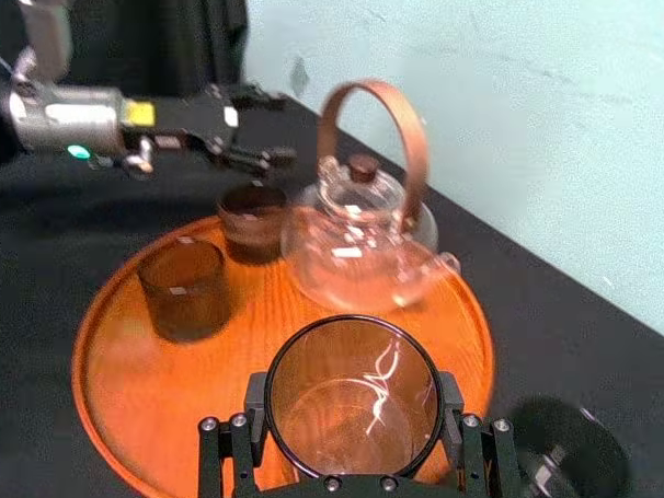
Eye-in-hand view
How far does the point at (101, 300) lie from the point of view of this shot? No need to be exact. 37 cm
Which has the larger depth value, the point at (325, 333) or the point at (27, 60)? the point at (27, 60)
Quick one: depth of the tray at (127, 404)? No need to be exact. 30 cm
